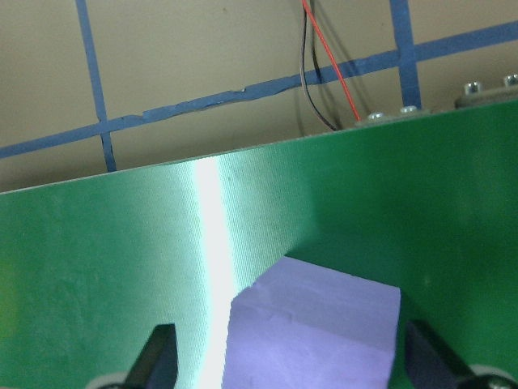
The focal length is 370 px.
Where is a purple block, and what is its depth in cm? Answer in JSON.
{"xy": [312, 327], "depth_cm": 12.9}
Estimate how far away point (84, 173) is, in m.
0.325
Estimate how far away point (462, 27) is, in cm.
21.1
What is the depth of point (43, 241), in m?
0.254
